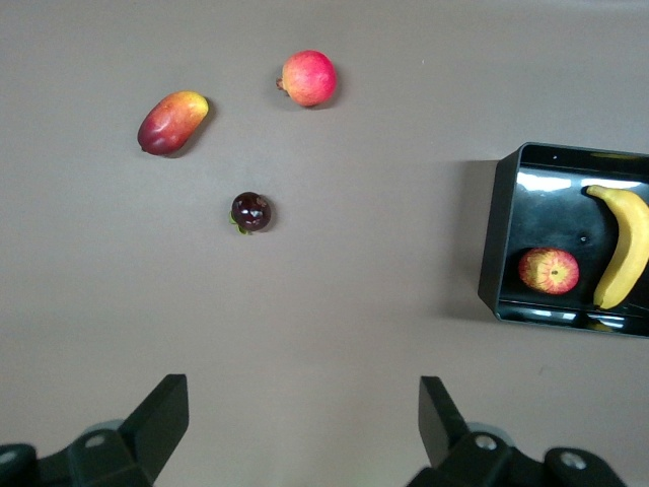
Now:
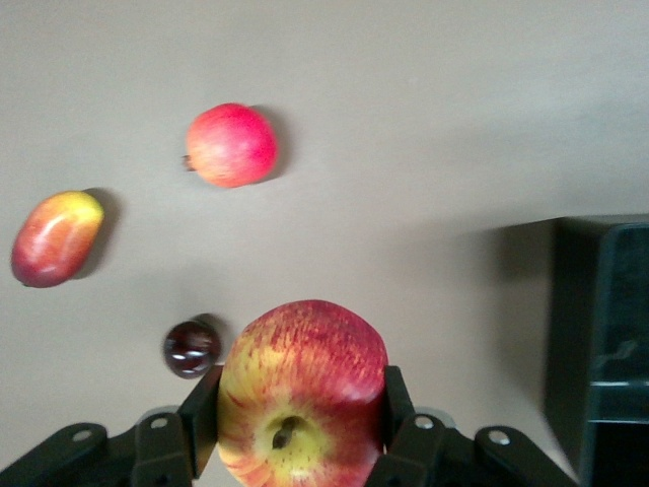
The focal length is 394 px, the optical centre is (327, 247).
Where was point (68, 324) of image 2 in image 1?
[156, 189]
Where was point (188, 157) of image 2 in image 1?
[279, 80]
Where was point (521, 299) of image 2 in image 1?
[471, 212]
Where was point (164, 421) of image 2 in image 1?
on the gripper
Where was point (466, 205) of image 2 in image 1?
[444, 144]
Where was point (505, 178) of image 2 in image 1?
[469, 131]
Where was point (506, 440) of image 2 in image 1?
on the gripper
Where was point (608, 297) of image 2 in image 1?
[523, 217]
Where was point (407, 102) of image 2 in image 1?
[417, 76]
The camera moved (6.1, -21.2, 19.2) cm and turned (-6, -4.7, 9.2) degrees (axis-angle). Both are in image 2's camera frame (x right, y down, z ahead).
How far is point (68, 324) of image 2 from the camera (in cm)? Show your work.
In image 1: (156, 189)
Lens distortion: small
With the camera's turn undone = (156, 189) rotated by (6, 4.7, -9.2) degrees = (180, 174)
Parallax in y = 174 - 324 = -150 px
Pixels from centre = 174 - 247 = -73 px
Depth = (focal length * move down - pixels from centre * move ahead) / parallax = (394 * (-21.2) - (-73) * 19.2) / (-150) = (-8352.8 - (-1401.6)) / (-150) = -6951.2 / (-150) = 46.3 cm
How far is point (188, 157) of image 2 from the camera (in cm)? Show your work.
In image 1: (279, 80)
Lens distortion: small
With the camera's turn undone = (279, 80) rotated by (6, 4.7, -9.2) degrees = (279, 39)
Parallax in y = 39 - 157 = -118 px
Pixels from centre = 39 - 247 = -208 px
Depth = (focal length * move down - pixels from centre * move ahead) / parallax = (394 * (-21.2) - (-208) * 19.2) / (-118) = (-8352.8 - (-3993.6)) / (-118) = -4359.2 / (-118) = 36.9 cm
